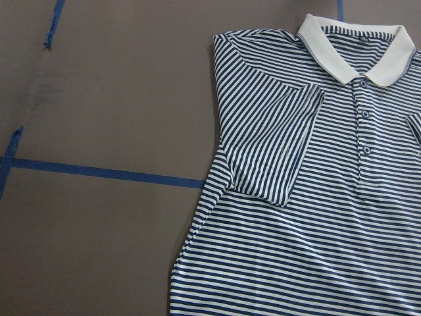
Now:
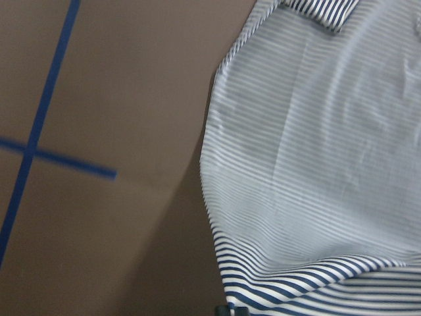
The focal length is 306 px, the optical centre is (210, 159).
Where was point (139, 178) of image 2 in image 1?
out of view
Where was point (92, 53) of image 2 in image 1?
out of view
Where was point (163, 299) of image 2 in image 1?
out of view
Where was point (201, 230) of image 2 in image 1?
out of view
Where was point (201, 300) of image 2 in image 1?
out of view
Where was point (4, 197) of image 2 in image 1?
out of view
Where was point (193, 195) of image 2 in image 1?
out of view
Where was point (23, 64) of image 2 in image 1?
out of view
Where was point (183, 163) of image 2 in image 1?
out of view
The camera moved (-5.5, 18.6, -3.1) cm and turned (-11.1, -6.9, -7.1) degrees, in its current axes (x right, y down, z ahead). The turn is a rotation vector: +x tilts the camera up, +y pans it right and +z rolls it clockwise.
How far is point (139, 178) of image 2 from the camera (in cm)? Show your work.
Match in image 1: out of view, so can't triangulate
Depth ≈ 33.5 cm
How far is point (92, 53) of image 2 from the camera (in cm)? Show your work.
Match in image 1: out of view, so can't triangulate
Depth ≈ 34.8 cm
